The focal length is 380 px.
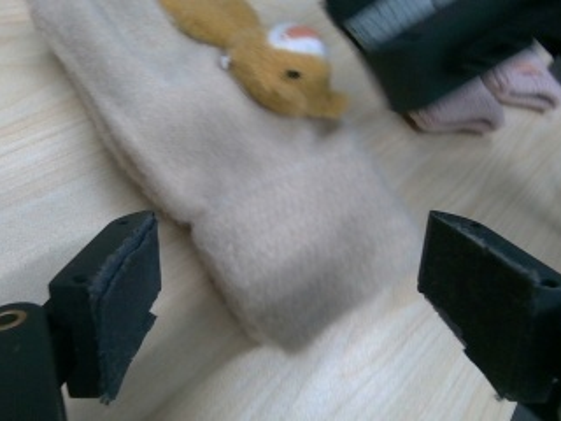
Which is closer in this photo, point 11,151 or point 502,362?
point 502,362

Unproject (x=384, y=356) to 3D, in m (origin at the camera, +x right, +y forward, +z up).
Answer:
(0.042, 0.156, -0.059)

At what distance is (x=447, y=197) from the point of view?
21.9 cm

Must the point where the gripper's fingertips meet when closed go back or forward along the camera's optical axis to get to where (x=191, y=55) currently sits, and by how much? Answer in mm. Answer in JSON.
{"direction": "forward", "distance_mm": 24}

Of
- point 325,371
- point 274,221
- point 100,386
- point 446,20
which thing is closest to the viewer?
point 100,386

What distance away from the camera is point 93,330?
6.3 cm

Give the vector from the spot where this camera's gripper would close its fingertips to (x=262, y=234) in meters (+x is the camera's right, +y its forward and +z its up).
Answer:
(-0.009, 0.006, -0.001)

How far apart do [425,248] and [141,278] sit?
2.78 inches

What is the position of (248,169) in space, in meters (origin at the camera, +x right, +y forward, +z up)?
(-0.011, 0.125, 0.014)

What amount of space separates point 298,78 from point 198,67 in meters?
0.036

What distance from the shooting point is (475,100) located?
23.8 cm

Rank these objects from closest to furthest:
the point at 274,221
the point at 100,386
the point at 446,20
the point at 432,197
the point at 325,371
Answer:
the point at 100,386 → the point at 446,20 → the point at 274,221 → the point at 325,371 → the point at 432,197

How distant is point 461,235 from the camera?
0.283 ft

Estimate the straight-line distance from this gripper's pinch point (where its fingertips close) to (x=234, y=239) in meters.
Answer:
0.018

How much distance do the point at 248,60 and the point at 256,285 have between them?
75 millimetres

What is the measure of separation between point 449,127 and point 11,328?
0.239 m

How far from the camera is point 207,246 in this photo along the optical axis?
0.386 ft

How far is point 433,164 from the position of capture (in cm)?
22.8

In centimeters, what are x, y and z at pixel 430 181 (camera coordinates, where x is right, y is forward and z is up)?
(8.4, 21.9, 1.6)

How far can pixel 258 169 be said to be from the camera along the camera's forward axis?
0.414 ft

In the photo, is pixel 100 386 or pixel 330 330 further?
pixel 330 330

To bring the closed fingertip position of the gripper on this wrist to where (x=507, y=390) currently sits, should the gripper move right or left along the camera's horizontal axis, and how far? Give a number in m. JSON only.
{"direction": "right", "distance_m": 0.039}

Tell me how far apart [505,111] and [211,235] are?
0.273 m

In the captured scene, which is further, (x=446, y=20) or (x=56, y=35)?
(x=56, y=35)

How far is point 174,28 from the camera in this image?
143 mm

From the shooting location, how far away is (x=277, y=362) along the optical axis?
0.136 meters
